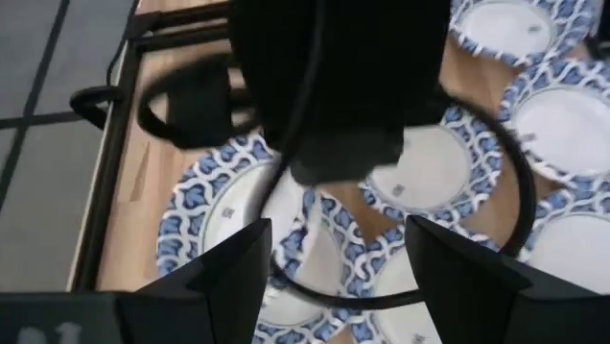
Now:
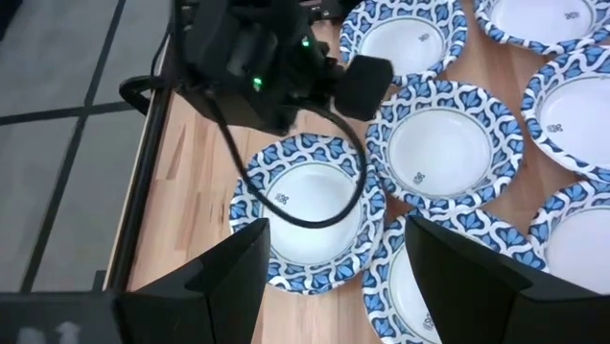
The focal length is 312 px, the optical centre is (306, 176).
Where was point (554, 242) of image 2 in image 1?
[538, 250]
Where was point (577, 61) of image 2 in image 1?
[545, 72]
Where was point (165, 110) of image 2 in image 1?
[125, 124]
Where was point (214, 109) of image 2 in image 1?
moved
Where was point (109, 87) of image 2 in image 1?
[52, 97]
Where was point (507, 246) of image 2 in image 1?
hidden
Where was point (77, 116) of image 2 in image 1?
[15, 128]
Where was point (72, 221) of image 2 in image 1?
[12, 246]
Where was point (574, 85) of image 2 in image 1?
[542, 95]
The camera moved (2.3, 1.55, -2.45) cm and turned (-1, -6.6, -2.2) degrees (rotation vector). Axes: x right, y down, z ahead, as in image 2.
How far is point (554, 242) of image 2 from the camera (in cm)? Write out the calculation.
Match in image 1: (538, 250)
Lens distortion: small
Corrected for the turn = (538, 250) rotated by (1, 6.6, 2.2) degrees = (595, 262)
Disparity in x = 595 − 554 = 41 px
Pixels from centre = 595 − 306 = 289 px
Depth = (focal length × move right − pixels from centre × move ahead) / disparity = (312 × 2.3 − 289 × (-2.45)) / 41 = (717.6 − (-708.05)) / 41 = 1425.65 / 41 = 34.8 cm
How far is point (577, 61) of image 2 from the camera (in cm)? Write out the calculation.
Match in image 1: (545, 72)
Lens distortion: small
Corrected for the turn = (545, 72) rotated by (1, 6.6, 2.2) degrees = (614, 66)
Disparity in x = 614 − 577 = 37 px
Pixels from centre = 614 − 306 = 308 px
Depth = (focal length × move right − pixels from centre × move ahead) / disparity = (312 × 2.3 − 308 × (-2.45)) / 37 = (717.6 − (-754.6)) / 37 = 1472.2 / 37 = 39.8 cm
